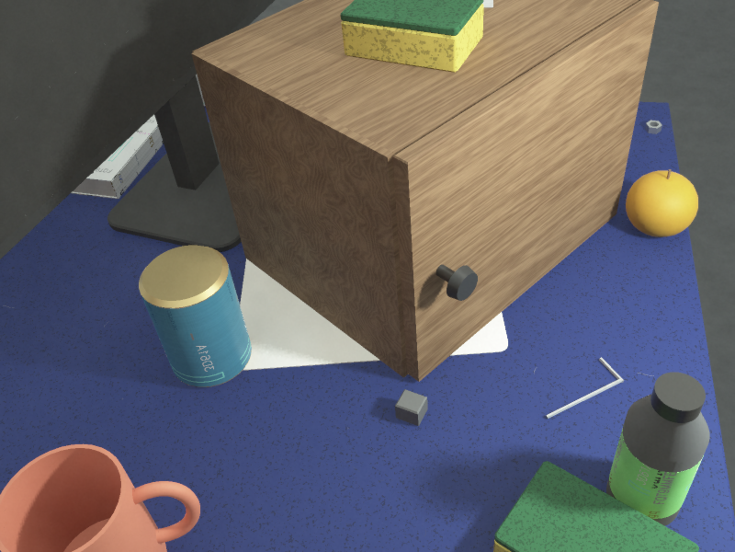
Q: Compute the depth of the mug @ (84,503) in camera coordinates. (in cm)
A: About 54.1 cm.
Q: Tell me how far into the scene the can @ (197,315) sits, measured from the camera. (in cm)
A: About 58.5 cm.
Q: Would you say the bottle @ (661,448) is behind the block @ (411,408), depth-wise, from the camera's view?
A: Nope.
Q: How far is the point at (534,226) from where the picture was taken, in cm?
A: About 64.8 cm.
Q: What's the camera's distance to the point at (14,550), in cm?
A: About 47.4 cm.
